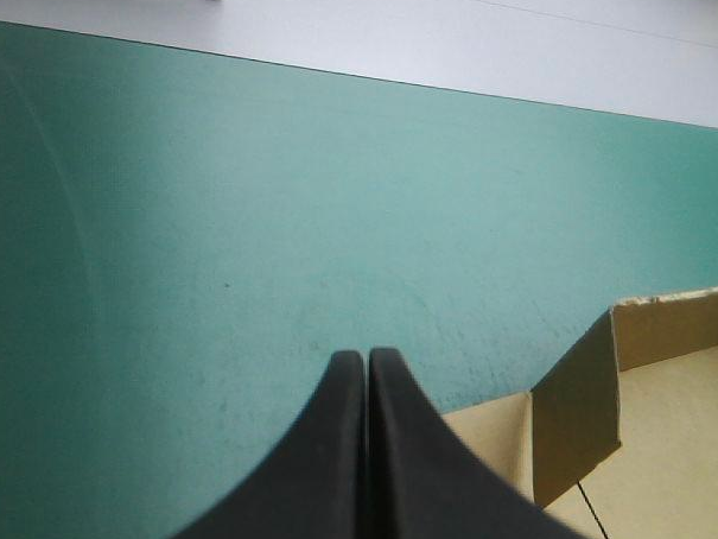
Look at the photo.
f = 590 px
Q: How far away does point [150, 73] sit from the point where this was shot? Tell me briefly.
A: Roughly 505 mm from the viewpoint.
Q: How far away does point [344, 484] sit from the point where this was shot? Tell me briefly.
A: Roughly 73 mm from the viewpoint.
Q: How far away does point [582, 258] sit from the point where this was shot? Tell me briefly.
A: Roughly 533 mm from the viewpoint.
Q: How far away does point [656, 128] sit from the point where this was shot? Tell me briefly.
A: Roughly 699 mm from the viewpoint.
